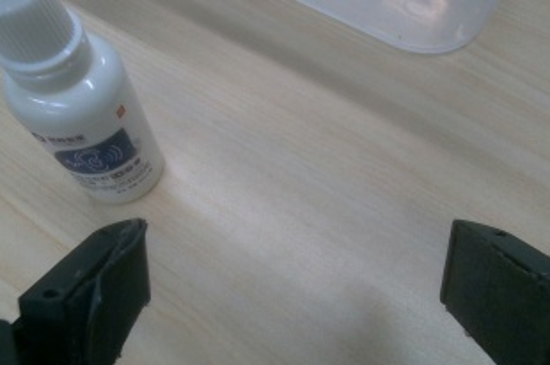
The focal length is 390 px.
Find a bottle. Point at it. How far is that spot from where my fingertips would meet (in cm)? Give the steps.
Where the fingertips would meet: pixel (290, 234), depth ~ 11.2 cm
Bottle: pixel (75, 116), depth ~ 9.2 cm
Forward = object depth - fingertip depth = 9.2 - 11.2 = -2.0 cm
Right of the fingertips ~ -5.3 cm
Down from the fingertips ~ -3.0 cm
Total distance = sqrt(forward**2 + right**2 + down**2) = sqrt((-2.0)**2 + (-5.3)**2 + (-3.0)**2) = 6.4 cm
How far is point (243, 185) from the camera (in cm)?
14.0
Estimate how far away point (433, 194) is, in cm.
13.9
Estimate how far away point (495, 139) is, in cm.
14.8
